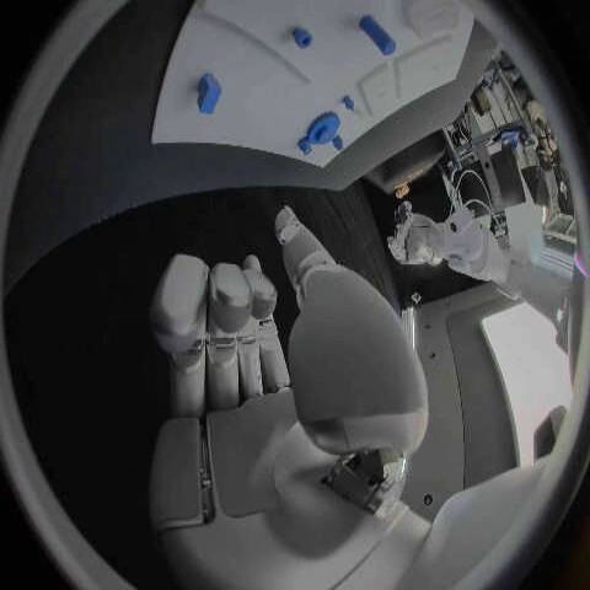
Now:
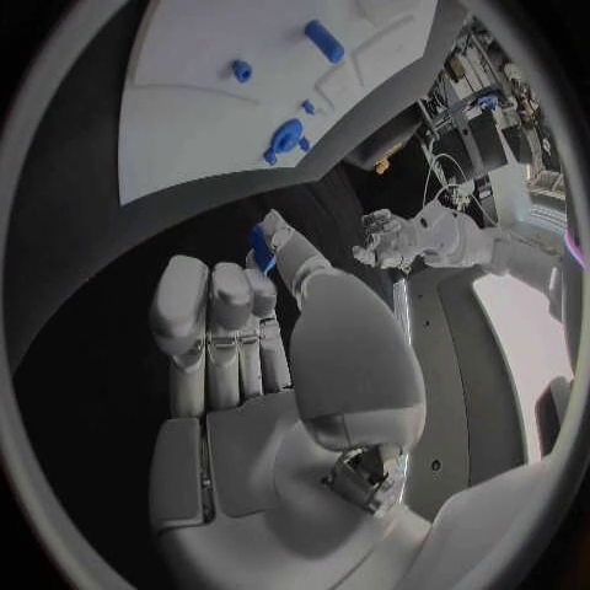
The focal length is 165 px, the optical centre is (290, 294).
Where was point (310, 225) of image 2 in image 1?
[327, 235]
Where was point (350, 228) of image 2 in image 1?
[366, 247]
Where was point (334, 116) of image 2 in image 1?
[370, 121]
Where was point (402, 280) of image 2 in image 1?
[411, 309]
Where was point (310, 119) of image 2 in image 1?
[347, 117]
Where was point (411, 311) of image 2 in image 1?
[417, 339]
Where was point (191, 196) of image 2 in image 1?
[222, 163]
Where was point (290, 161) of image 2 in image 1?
[322, 158]
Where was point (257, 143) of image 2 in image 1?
[295, 127]
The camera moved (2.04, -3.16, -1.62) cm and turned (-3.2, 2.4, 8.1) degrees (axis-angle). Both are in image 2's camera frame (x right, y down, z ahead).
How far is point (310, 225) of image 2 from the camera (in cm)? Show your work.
In image 1: (327, 235)
Lens distortion: too large to triangulate
Depth by eye ≈ 108.2 cm
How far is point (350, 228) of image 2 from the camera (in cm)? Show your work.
In image 1: (366, 247)
Lens distortion: too large to triangulate
Depth by eye ≈ 166.7 cm
